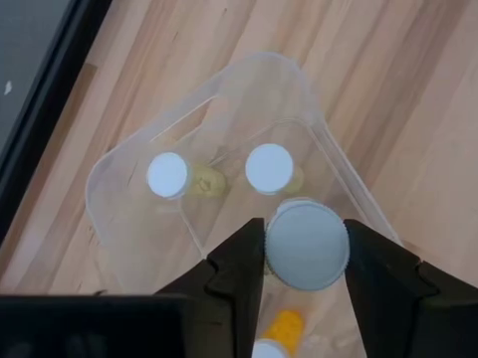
Distance of the white cap located at (269,162) from the lens?
166 mm.
Hey, how wide's the white cap located at (269,162)?
25 mm.
width of the small bottle located at (178,178)?
20 mm.
